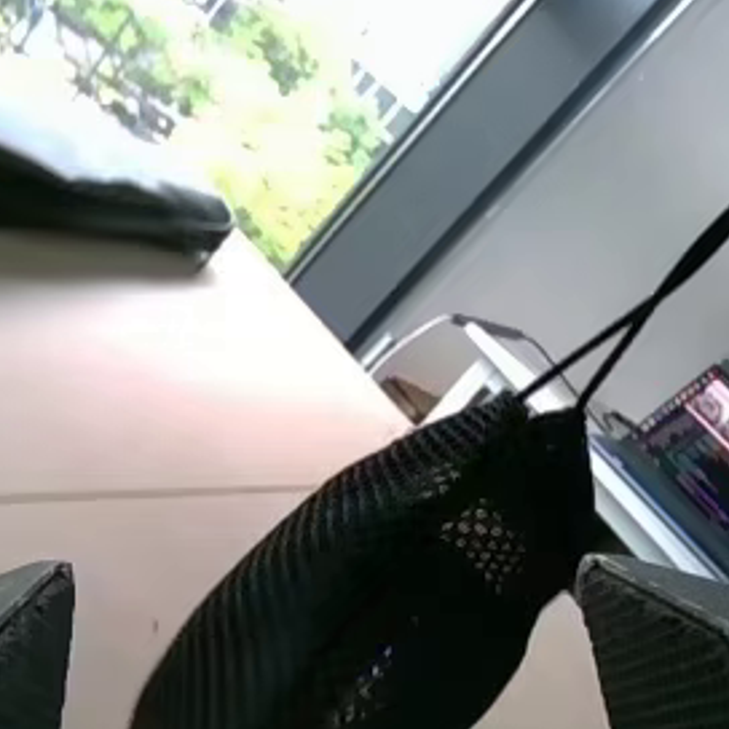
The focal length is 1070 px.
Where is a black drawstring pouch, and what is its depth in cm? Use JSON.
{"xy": [328, 671], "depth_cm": 14.5}
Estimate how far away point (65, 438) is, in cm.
40.8
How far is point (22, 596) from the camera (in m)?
0.090
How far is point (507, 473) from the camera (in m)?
0.146
